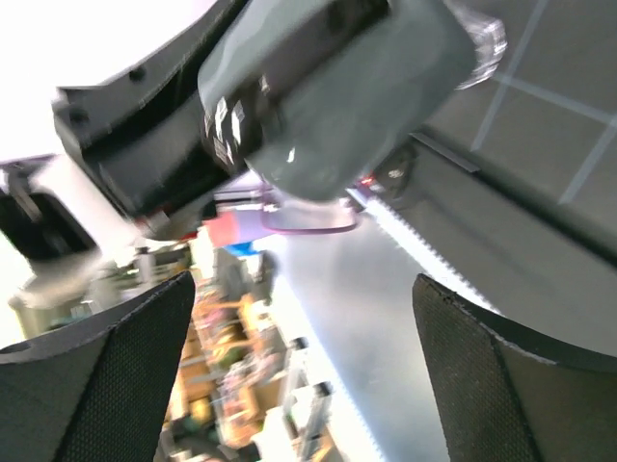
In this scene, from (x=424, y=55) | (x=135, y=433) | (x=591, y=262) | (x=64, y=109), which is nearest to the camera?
(x=135, y=433)

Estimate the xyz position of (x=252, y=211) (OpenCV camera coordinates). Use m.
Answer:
(-0.125, -0.042, 0.820)

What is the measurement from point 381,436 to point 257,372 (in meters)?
1.716

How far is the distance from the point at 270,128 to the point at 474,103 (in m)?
0.320

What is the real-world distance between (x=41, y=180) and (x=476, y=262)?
1.242 feet

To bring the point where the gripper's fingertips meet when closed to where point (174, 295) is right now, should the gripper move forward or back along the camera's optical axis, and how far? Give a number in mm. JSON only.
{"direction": "back", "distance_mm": 29}

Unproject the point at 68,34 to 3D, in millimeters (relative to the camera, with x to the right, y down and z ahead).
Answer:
(-363, -296, 562)

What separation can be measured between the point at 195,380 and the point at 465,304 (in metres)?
2.527

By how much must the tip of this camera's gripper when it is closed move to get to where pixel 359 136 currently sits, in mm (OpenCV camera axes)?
(21, -54, -6)

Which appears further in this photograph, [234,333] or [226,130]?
[234,333]

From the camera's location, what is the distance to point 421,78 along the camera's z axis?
131 mm

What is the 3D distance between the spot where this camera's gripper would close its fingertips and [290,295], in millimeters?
642

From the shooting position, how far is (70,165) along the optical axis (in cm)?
17.1

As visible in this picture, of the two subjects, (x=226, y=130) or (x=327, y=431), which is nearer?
(x=226, y=130)

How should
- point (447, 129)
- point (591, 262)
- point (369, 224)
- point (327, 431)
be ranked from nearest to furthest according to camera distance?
point (591, 262), point (447, 129), point (369, 224), point (327, 431)

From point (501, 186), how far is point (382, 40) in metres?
0.298

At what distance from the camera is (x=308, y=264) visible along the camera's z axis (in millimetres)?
709

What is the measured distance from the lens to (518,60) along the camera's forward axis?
0.336 metres

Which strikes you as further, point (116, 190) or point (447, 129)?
point (447, 129)

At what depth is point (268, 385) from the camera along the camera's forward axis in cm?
209.5

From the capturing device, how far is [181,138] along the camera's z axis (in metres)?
0.171

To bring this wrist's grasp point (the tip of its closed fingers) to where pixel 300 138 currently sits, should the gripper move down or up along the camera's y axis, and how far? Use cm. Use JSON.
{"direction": "up", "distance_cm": 5.2}

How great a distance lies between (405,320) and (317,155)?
40.5 cm

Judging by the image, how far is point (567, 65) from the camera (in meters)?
0.301

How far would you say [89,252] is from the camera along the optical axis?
178 millimetres

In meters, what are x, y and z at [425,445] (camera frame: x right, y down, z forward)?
(0.149, 0.276, 0.480)

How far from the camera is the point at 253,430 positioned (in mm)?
2026
